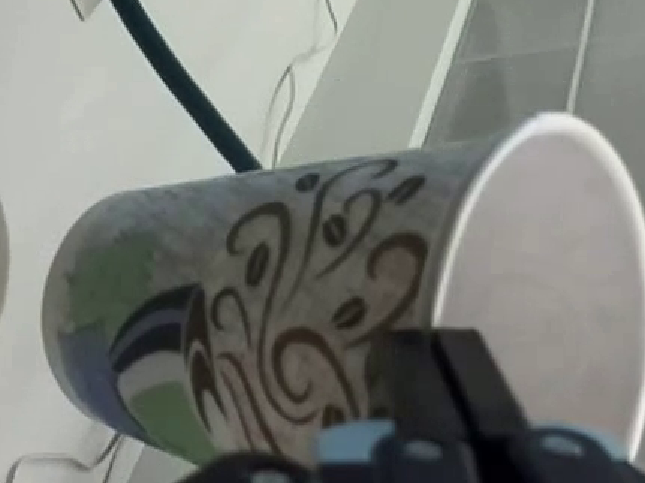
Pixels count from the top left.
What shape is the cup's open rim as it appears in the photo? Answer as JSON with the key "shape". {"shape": "oval"}
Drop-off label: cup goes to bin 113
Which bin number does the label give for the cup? Bin 113
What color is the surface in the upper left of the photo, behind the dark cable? White
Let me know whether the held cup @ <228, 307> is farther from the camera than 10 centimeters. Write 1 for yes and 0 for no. 1
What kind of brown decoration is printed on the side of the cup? Swirls and coffee beans
